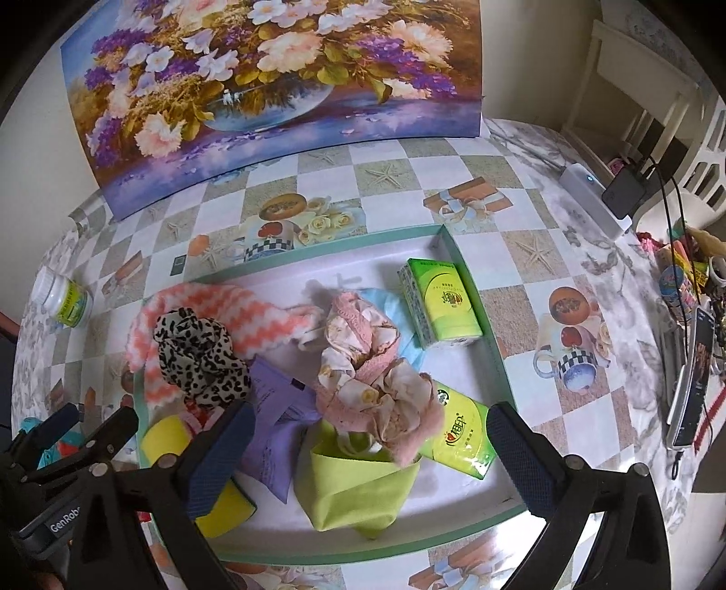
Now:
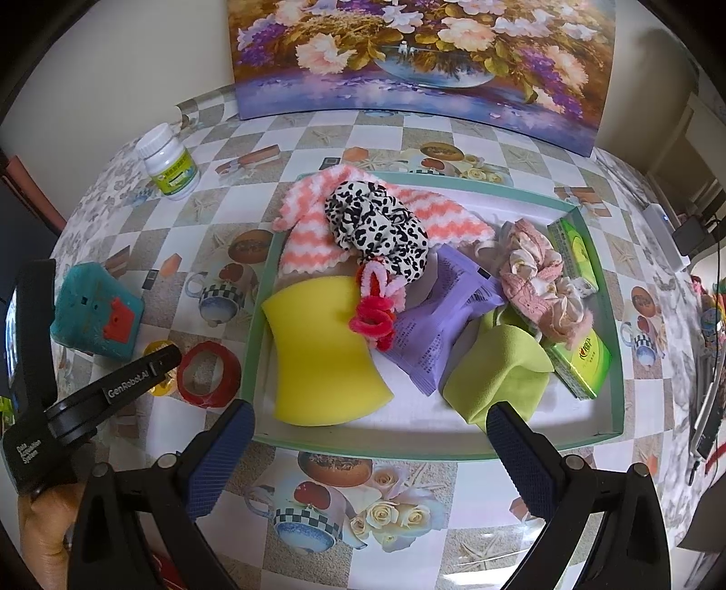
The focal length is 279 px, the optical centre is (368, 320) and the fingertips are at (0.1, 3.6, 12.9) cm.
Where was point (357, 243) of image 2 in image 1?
[177, 385]
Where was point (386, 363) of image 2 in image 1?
[244, 477]
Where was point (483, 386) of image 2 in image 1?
[311, 511]
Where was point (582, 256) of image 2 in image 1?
[445, 304]
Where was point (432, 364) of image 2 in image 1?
[271, 482]
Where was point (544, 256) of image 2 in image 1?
[371, 339]
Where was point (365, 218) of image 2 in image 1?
[170, 365]
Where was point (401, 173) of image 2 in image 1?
[228, 266]
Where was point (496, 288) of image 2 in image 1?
[311, 401]
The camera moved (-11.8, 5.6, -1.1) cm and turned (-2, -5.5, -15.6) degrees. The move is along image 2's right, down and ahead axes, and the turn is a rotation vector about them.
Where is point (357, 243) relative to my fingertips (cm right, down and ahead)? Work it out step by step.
In image 1: (177, 385)
Lens distortion: too large to triangulate
Depth by eye ≈ 18.4 cm
Right of the camera = (x − centre x) × depth ÷ focal length = (357 − 368) × 18.4 ÷ 279 = -0.7 cm
Down from the camera = (y − centre y) × depth ÷ focal length = (243 − 320) × 18.4 ÷ 279 = -5.1 cm
From the fingertips = (right, down, depth) − fingertips = (-0.7, -5.1, 18.4) − (0.1, 3.6, 12.9) = (-0.8, -8.7, 5.5) cm
If I closed now, would that point be between the fingertips? no
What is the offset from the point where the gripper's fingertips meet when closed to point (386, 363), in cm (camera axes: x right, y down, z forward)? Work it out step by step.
In image 1: (244, 477)
Lens distortion: too large to triangulate
Depth by eye ≈ 19.8 cm
Right of the camera = (x − centre x) × depth ÷ focal length = (386 − 368) × 19.8 ÷ 279 = 1.3 cm
Down from the camera = (y − centre y) × depth ÷ focal length = (363 − 320) × 19.8 ÷ 279 = 3.1 cm
From the fingertips = (right, down, depth) − fingertips = (1.3, 3.1, 19.8) − (0.1, 3.6, 12.9) = (1.2, -0.5, 6.9) cm
If I closed now, would that point be between the fingertips? no
